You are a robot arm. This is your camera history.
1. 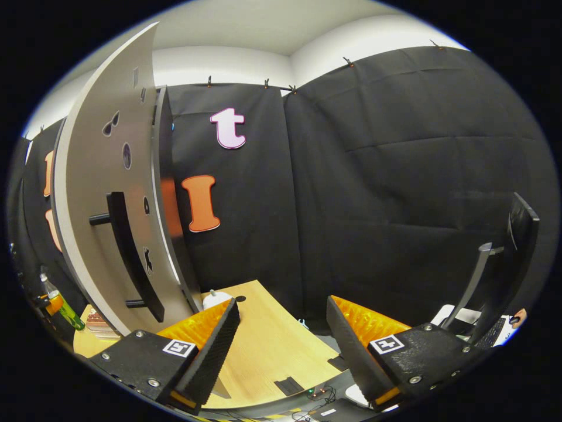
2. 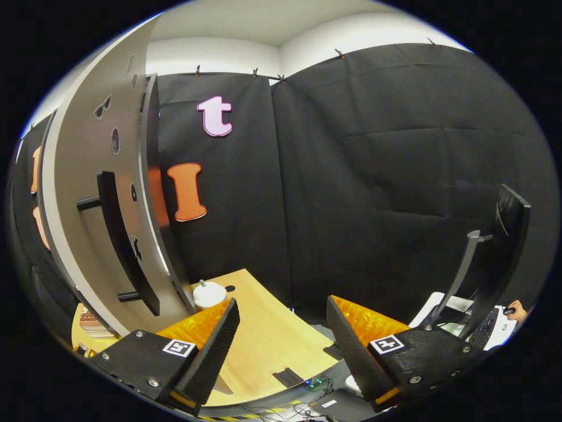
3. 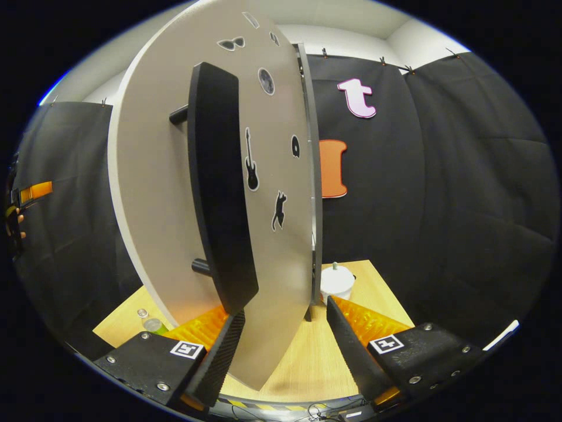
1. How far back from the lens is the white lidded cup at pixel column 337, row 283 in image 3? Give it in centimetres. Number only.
61.5
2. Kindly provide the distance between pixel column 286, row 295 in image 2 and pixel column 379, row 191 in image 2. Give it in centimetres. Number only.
119.0
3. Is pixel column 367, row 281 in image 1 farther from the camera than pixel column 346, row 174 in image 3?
nope
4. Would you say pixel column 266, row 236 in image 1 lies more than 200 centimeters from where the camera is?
nope
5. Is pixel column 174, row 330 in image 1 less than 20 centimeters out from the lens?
yep
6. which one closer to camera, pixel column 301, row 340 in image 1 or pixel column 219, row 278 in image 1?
pixel column 301, row 340 in image 1
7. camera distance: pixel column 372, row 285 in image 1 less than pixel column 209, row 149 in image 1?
yep
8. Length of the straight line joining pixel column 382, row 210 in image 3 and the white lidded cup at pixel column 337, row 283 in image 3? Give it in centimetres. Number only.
60.8
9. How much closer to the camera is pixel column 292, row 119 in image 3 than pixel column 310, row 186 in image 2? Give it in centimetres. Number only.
78.1
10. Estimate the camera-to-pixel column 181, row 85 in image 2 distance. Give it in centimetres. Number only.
78.5
